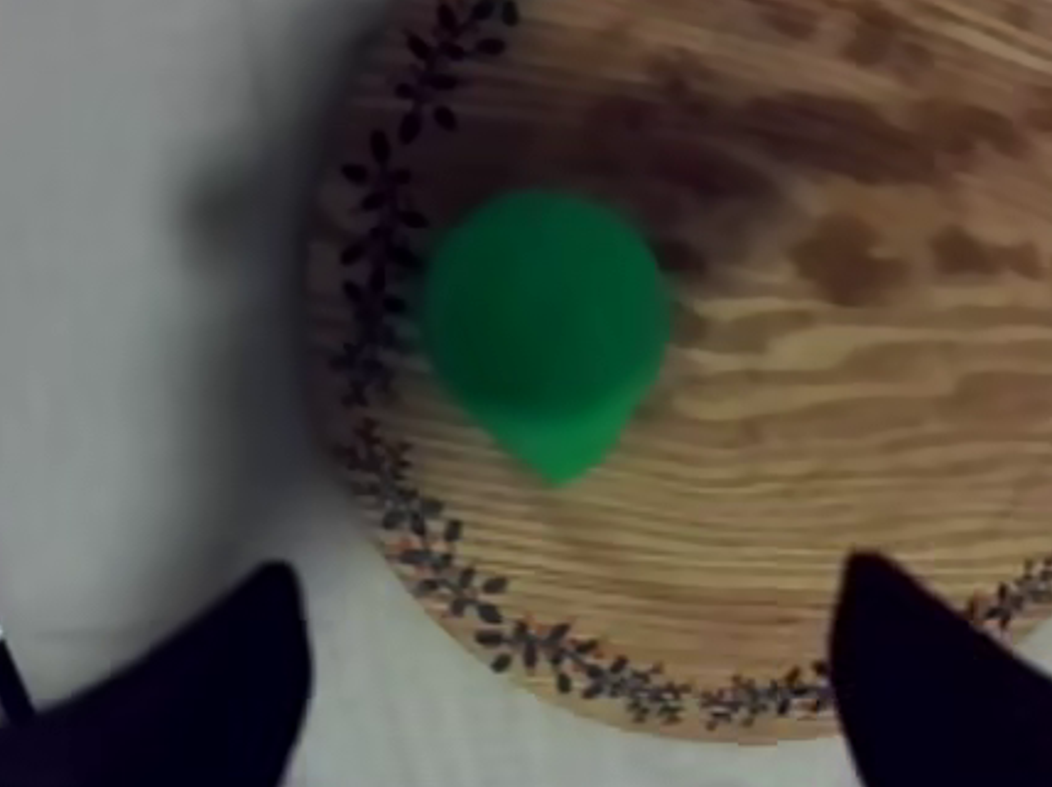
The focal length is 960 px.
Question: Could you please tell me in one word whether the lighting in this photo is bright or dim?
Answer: Dim

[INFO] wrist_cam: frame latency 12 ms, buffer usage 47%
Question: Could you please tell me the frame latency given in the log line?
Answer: It is 12 ms.

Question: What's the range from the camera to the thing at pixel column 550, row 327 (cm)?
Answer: 21.4 cm

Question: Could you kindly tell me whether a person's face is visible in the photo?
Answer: No, there is no face visible in the photo.

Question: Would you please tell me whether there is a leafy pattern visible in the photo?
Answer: Yes, there is a dark leafy pattern in the photo.

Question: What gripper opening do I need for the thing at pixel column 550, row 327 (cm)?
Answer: 6.0 cm

